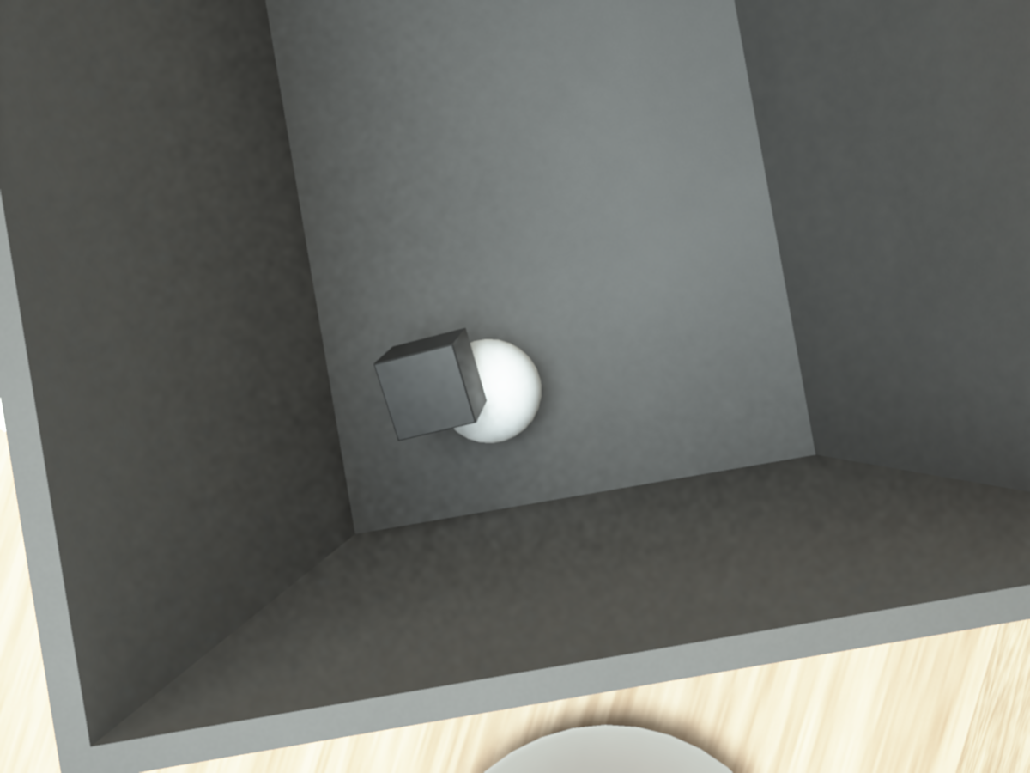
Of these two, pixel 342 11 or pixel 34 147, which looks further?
pixel 342 11

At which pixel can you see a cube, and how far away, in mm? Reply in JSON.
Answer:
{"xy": [431, 384], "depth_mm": 283}

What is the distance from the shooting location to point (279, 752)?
0.352m

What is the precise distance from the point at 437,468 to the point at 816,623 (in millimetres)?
231

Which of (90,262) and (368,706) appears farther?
(90,262)

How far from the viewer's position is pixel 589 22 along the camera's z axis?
13.94 inches

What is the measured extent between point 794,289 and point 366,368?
174 millimetres

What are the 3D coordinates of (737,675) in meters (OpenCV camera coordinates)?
(0.091, 0.118, 0.352)

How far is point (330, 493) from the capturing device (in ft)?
1.052

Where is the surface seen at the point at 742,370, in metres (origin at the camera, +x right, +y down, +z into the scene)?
(0.092, -0.006, 0.351)

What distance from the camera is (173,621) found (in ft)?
0.559

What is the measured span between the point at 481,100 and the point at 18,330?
253 mm

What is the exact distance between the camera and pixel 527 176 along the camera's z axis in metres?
0.353

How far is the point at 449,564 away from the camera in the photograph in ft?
0.790

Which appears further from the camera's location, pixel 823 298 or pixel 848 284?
pixel 823 298

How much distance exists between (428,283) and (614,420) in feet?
0.308

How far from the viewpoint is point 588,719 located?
0.352 m

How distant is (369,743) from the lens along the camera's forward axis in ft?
1.154
